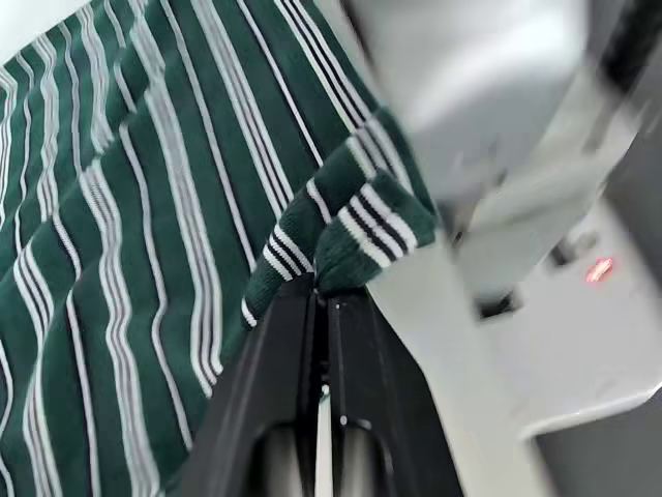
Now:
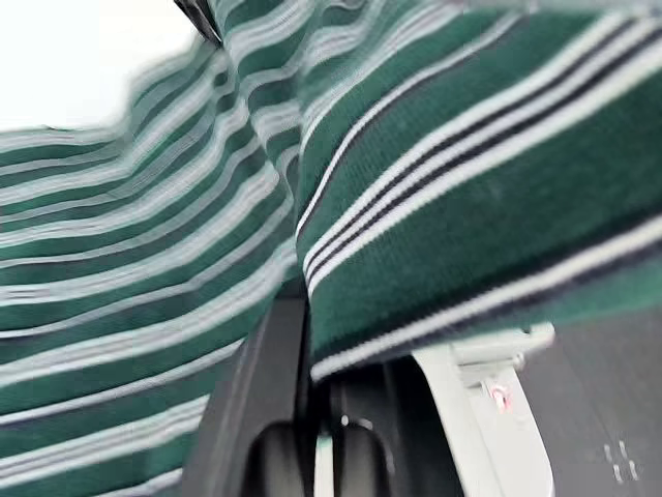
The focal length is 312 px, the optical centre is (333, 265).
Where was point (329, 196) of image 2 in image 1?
moved
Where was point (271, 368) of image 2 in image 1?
moved
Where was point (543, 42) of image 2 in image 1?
moved
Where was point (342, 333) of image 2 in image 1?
moved
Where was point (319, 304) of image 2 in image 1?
moved
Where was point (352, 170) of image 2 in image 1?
moved
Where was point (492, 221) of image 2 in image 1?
moved
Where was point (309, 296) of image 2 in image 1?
moved
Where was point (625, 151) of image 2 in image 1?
moved
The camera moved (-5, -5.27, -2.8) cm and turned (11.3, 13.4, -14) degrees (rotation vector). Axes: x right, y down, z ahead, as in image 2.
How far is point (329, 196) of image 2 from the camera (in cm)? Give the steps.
Match in image 1: it moved, so can't triangulate
Depth ≈ 7.0 cm
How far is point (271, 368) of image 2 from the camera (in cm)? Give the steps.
Match in image 1: it moved, so can't triangulate
Depth ≈ 5.7 cm
